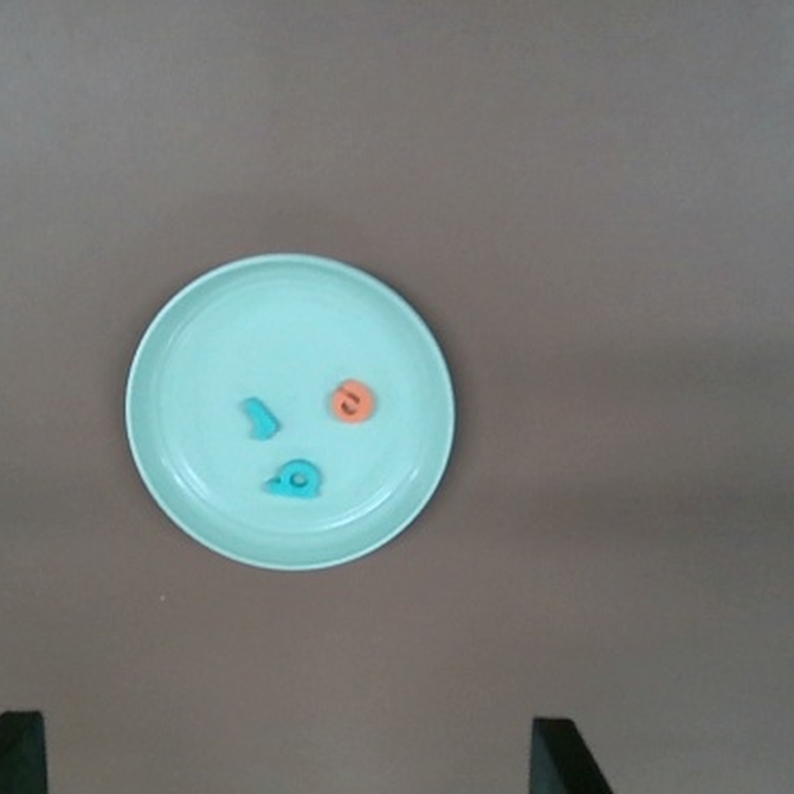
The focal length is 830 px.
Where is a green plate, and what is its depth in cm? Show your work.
Pixel: (388, 499)
Opposite edges: (126, 411), (454, 411)
Size in the image = 454 - 126 = 328 px
True size ≈ 19.9 cm
Distance from the camera = focal length * true size / size in the image = 830 * 19.9 / 328 = 50.4 cm
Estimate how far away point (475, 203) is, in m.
0.483
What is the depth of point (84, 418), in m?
0.533
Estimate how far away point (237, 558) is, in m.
0.531
